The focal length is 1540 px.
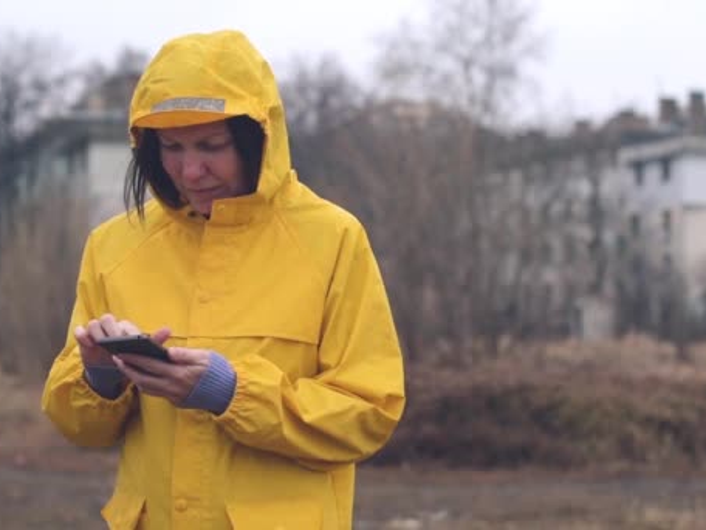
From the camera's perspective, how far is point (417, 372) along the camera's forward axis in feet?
54.9

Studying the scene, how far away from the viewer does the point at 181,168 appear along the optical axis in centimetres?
313

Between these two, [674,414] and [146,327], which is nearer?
[146,327]

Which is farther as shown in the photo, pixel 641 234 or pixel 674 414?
pixel 641 234

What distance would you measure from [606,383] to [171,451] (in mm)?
13570

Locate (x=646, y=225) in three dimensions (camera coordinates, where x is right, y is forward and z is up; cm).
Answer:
(1143, 5989, 154)

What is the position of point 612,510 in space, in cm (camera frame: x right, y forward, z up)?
(195, 1158, -185)

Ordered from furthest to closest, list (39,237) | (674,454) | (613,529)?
(39,237) → (674,454) → (613,529)

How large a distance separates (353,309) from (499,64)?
110ft

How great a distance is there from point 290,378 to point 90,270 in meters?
0.53

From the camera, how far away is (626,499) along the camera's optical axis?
12.7m

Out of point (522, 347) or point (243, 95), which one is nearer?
point (243, 95)

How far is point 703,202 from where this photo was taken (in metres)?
62.3

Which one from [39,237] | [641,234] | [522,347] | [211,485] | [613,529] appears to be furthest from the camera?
[641,234]

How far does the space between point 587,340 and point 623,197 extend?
22.7 m

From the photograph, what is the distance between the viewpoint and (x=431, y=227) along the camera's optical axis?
2413 centimetres

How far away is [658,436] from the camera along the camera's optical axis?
51.0 ft

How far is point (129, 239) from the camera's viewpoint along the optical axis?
3249 millimetres

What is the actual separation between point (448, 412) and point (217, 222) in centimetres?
1299

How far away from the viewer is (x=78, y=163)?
6018 cm

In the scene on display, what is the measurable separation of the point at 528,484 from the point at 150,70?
12.0m

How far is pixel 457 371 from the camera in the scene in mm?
17626

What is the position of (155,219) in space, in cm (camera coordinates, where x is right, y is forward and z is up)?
(-42, 329, 10)
